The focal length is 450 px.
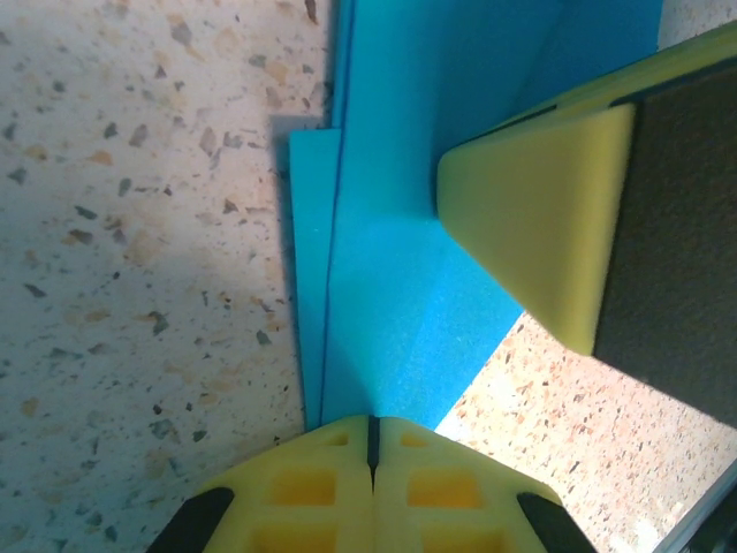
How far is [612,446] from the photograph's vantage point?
165mm

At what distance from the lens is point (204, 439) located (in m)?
0.075

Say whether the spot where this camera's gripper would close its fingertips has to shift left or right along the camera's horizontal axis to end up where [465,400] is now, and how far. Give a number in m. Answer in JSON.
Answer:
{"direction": "right", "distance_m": 0.023}

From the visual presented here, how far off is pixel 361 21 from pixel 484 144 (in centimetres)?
2.8

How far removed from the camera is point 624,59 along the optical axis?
110mm

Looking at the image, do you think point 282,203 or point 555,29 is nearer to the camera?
point 282,203

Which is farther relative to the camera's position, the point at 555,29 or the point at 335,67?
the point at 555,29

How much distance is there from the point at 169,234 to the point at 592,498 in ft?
0.578

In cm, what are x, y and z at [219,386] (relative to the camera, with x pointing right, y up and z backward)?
(-2.5, -1.8, -7.5)

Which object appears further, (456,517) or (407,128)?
(407,128)

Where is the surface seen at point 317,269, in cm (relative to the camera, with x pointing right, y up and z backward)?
(-0.9, 0.1, -7.8)

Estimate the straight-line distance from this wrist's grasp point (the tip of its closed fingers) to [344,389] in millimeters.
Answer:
14

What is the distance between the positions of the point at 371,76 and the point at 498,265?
0.125 feet

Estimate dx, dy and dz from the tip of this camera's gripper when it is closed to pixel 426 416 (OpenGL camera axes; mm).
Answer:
(12, 2, -10)

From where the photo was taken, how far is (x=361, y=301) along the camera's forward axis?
0.277ft

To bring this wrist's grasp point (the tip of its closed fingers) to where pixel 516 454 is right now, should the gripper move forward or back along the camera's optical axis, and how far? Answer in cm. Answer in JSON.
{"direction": "forward", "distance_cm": 3.7}

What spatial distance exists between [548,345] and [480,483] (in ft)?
0.232

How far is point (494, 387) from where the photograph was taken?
11.7 cm

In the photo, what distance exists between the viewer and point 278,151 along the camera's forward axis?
0.071m

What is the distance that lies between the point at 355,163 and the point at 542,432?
4.13 inches

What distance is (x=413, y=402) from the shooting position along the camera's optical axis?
0.099 meters

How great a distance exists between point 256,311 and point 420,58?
5.2 cm

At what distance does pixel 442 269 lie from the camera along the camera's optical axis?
93 millimetres

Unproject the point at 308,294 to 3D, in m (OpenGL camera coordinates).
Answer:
(-0.011, -0.003, -0.078)

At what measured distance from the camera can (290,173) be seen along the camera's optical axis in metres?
0.072
